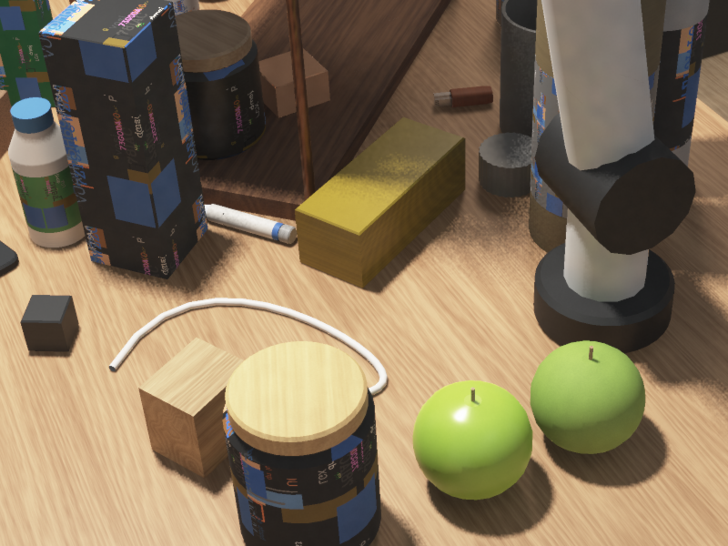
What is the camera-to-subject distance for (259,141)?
1138 mm

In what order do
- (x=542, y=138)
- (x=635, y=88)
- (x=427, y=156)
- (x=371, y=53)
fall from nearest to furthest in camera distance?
(x=635, y=88) → (x=542, y=138) → (x=427, y=156) → (x=371, y=53)

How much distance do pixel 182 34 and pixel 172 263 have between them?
0.637ft

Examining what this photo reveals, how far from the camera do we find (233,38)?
1.075 metres

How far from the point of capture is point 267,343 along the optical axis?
968 mm

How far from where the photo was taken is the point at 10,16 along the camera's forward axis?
46.02 inches

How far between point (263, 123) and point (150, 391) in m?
0.349

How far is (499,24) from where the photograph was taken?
1.297 metres

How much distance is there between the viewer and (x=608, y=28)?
0.785 m

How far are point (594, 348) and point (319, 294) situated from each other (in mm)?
241

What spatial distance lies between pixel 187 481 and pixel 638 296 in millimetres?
336

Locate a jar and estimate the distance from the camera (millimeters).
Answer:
(303, 448), 737 millimeters

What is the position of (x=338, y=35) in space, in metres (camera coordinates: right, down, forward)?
(-0.024, -0.225, 1.269)

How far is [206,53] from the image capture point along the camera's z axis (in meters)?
1.059

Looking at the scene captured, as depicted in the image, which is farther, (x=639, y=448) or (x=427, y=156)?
(x=427, y=156)

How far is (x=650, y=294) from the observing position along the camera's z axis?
3.072 feet

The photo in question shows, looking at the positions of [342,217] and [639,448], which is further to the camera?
[342,217]

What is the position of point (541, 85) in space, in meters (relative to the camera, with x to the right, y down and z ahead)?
(0.126, -0.133, 0.951)
